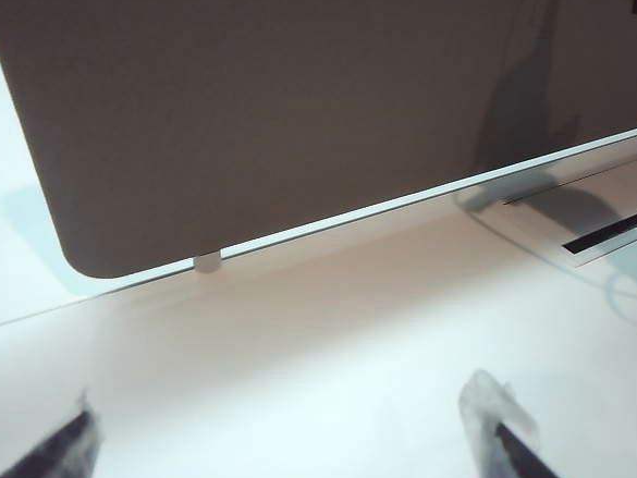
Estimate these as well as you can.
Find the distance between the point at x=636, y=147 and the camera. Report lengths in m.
0.673 m
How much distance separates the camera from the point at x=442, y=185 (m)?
0.564 m
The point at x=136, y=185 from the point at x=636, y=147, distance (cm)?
65.9 cm
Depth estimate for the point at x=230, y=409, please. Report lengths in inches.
12.9 in
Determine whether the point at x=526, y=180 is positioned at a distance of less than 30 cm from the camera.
no
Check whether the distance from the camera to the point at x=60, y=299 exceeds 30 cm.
yes
